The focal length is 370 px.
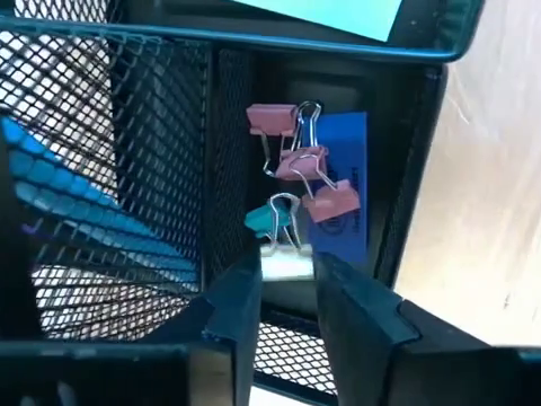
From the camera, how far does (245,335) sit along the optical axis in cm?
8.0

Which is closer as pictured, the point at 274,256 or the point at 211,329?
the point at 211,329

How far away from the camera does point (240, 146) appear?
5.04 inches

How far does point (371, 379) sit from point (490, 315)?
90 millimetres

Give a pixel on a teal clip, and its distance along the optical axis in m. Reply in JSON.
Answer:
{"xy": [271, 217], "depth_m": 0.134}

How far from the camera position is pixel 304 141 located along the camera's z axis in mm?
124

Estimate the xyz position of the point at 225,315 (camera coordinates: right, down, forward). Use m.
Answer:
(-0.008, 0.021, 0.068)

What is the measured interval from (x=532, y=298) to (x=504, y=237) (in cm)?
2.5

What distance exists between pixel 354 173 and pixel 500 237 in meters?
0.054

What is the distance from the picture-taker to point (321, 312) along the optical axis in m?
0.097

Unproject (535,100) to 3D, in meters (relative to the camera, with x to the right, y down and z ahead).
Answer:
(0.077, -0.030, 0.111)

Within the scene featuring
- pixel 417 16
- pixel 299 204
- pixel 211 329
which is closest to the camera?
pixel 211 329

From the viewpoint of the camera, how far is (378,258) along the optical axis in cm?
13.5

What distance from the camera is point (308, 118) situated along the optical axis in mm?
123

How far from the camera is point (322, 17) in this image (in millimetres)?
112

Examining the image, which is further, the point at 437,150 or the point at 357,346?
the point at 437,150

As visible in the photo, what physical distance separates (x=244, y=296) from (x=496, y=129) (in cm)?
9.4

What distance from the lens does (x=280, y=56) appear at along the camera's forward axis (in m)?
0.123
